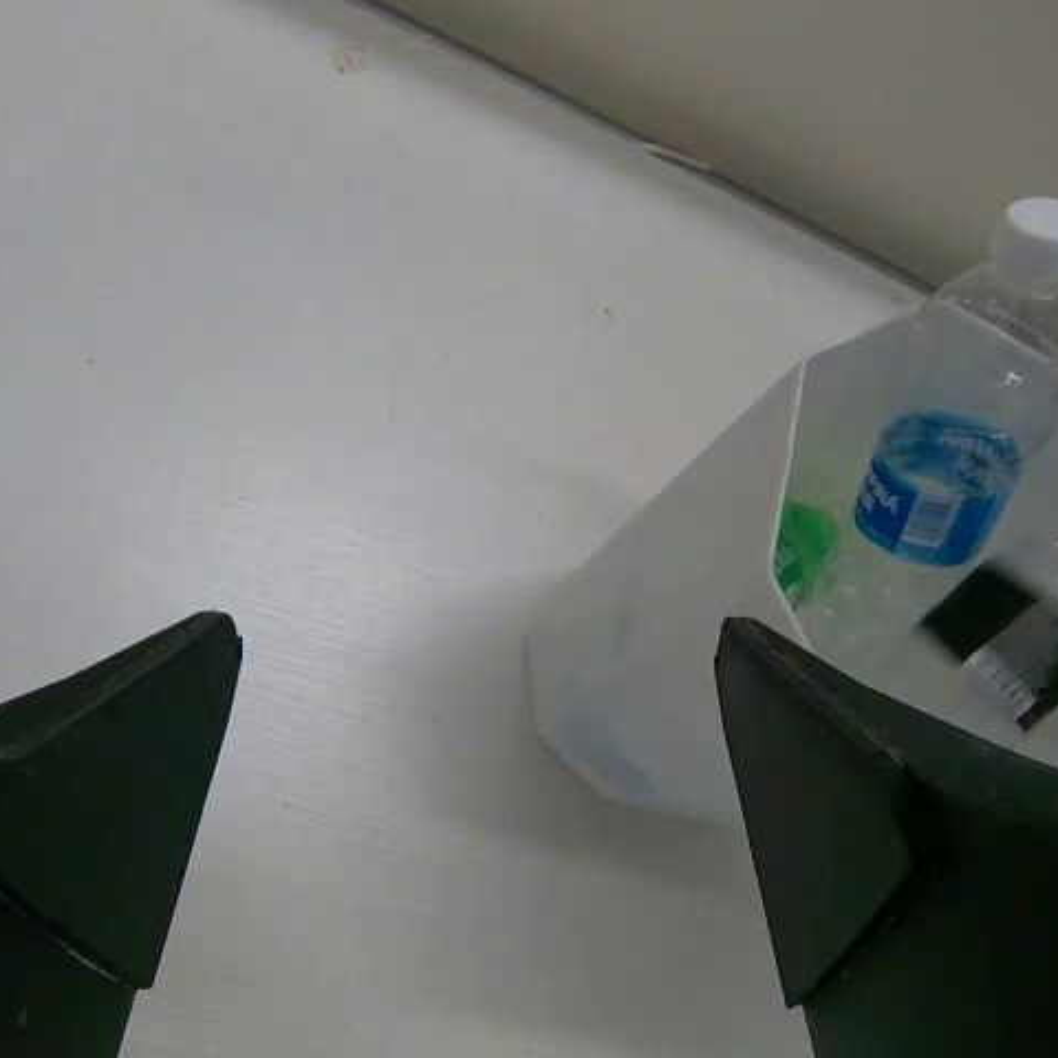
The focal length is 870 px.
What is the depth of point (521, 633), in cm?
55.1
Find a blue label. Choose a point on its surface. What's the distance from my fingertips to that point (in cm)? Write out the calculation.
Where the fingertips would meet: at (472, 635), depth ≈ 14.9 cm
Blue label: at (944, 472), depth ≈ 35.4 cm
Forward = object depth - fingertip depth = 35.4 - 14.9 = 20.5 cm
Right of the fingertips ≈ 18.7 cm
Down from the fingertips ≈ -4.3 cm
Distance = √(forward² + right² + down²) = √(20.5² + 18.7² + (-4.3)²) = 28.1 cm
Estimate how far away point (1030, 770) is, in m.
0.08
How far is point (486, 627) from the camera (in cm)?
54.3
